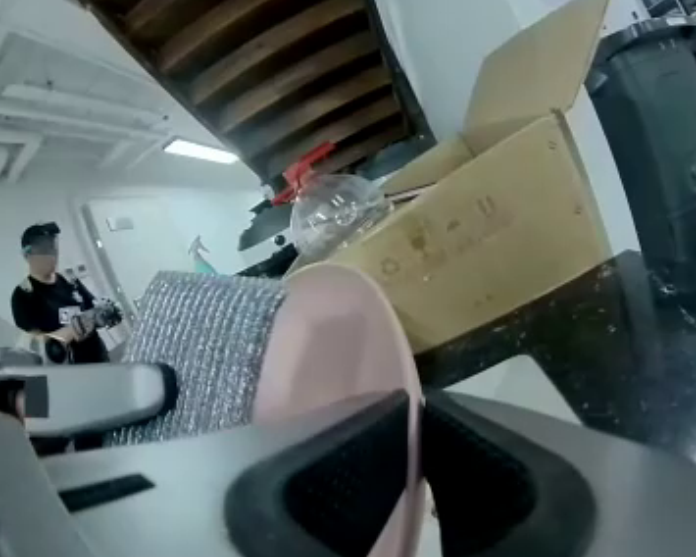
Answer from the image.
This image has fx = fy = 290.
Query: What's the distance to the surface at column 265, row 244 from the camera position?
Result: 4.8 feet
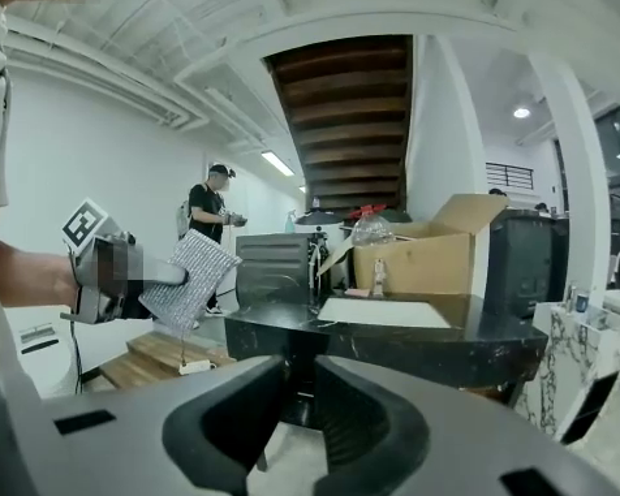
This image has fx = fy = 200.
Query: What's the distance to the surface at column 210, row 160 from the camera position?
Result: 8.3 feet
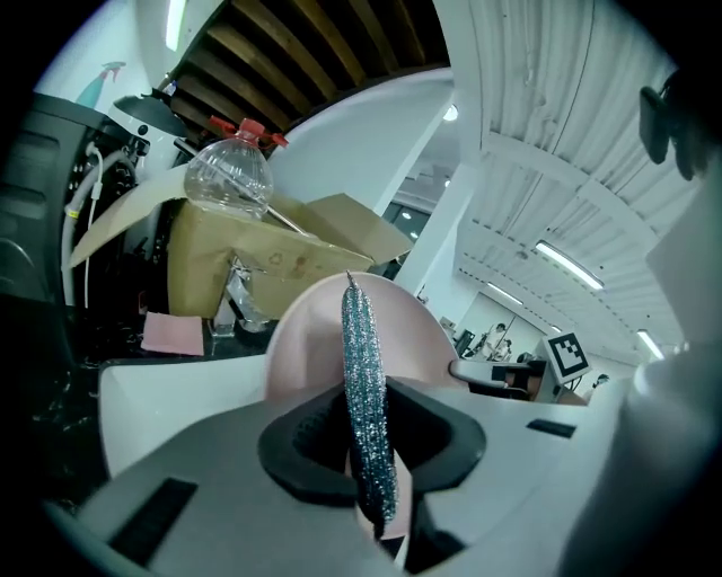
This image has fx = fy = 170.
Query: What's the distance to the surface at column 470, row 182 from the camera position?
Result: 4.6 feet
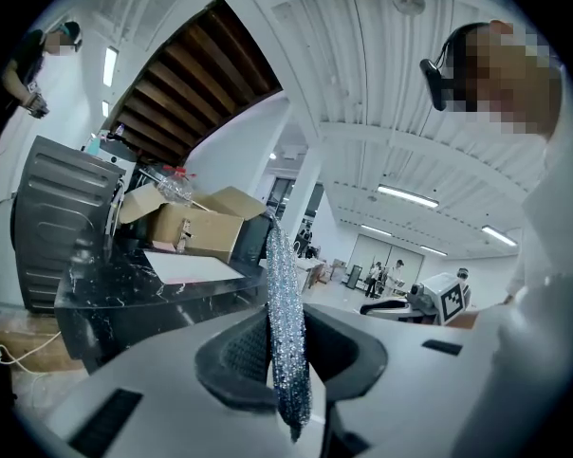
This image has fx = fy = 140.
Query: What's the distance to the surface at column 234, row 152 from the camera position?
Result: 5.2 feet
